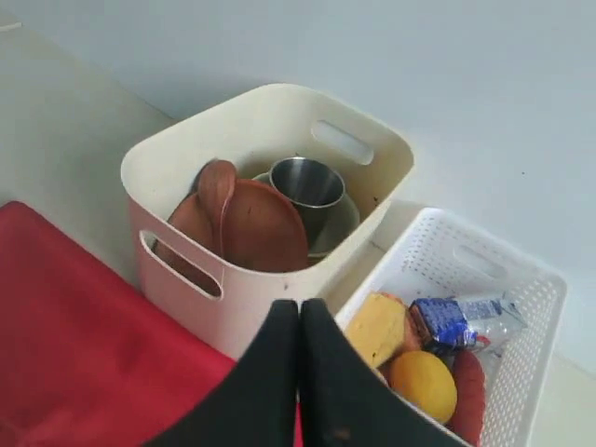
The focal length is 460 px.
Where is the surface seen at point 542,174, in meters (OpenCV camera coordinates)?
(0.207, -0.026, 0.389)

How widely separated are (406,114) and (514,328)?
0.22 meters

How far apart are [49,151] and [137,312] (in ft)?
0.85

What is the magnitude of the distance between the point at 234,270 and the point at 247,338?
84 mm

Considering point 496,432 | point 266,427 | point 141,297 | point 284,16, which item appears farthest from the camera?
point 284,16

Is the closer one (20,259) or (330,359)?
(330,359)

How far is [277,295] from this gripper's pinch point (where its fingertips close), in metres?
0.19

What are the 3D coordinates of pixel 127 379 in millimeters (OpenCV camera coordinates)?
(-130, 134, 357)

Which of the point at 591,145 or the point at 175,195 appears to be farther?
the point at 175,195

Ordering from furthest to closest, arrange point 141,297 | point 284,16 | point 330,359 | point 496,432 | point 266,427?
1. point 284,16
2. point 141,297
3. point 496,432
4. point 330,359
5. point 266,427

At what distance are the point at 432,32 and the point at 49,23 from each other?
0.59 meters

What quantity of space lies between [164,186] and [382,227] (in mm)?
244

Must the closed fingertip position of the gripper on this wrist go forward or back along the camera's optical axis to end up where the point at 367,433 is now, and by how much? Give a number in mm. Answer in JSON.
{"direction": "back", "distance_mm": 57}

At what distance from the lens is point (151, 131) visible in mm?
601

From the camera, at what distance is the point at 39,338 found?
1.206ft

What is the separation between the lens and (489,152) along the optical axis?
1.332ft

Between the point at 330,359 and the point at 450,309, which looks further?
the point at 450,309

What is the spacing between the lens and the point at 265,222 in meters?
0.41

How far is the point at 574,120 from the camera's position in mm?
355

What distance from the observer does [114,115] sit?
2.004 ft

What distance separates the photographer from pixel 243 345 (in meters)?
0.36

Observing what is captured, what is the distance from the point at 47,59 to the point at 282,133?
410 millimetres

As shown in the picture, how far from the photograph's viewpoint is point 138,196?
1.201 feet

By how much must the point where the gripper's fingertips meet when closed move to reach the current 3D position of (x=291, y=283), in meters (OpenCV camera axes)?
(-0.005, 0.018, 0.180)

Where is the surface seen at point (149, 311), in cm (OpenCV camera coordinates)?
(-12.4, 9.0, 39.2)

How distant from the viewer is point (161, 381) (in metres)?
0.36

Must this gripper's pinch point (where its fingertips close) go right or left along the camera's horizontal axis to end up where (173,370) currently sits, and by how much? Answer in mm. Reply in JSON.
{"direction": "left", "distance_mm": 98}
